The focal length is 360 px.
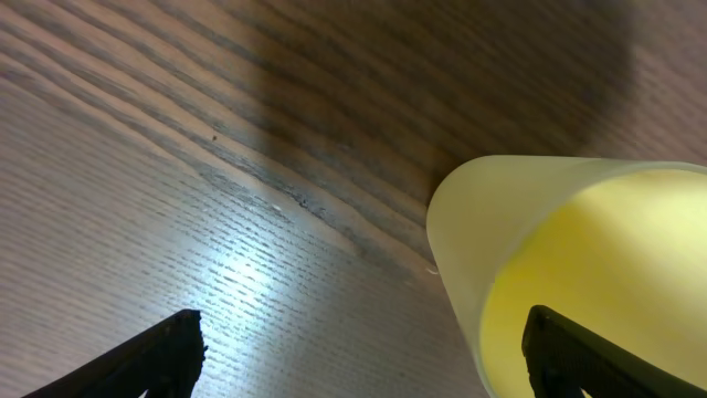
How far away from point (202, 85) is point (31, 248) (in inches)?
4.19

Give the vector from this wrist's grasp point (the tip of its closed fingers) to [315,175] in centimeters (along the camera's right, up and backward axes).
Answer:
(-1.7, 4.5, -6.6)

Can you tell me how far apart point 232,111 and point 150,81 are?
0.04 meters

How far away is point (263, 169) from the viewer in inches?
6.27

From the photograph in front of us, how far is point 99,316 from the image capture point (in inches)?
6.62

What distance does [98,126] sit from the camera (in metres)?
0.15

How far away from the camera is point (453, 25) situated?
15.1cm

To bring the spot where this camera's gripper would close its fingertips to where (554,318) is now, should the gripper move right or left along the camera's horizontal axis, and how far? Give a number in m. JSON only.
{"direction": "right", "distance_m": 0.047}

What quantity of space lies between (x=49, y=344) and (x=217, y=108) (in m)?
0.14

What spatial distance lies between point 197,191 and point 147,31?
0.07 meters

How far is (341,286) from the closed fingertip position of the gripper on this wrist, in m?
0.08

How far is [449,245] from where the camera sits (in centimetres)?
12.5

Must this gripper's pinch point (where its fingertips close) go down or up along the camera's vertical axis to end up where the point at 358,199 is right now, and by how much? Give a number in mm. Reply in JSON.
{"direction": "up", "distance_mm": 34}

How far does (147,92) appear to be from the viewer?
14.8cm

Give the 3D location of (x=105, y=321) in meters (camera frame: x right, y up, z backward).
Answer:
(-0.119, -0.058, -0.169)

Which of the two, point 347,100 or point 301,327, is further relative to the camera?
point 301,327

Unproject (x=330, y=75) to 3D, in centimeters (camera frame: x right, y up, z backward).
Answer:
(-1.1, 5.2, -15.1)

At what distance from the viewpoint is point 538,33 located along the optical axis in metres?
0.15

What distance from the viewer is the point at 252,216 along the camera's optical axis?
163 mm

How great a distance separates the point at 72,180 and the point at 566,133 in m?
0.22

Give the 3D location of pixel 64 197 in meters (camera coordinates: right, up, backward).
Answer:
(-0.127, 0.001, -0.154)

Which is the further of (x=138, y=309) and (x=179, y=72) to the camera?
(x=138, y=309)

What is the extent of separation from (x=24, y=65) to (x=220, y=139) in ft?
0.26

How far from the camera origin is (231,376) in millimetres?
181
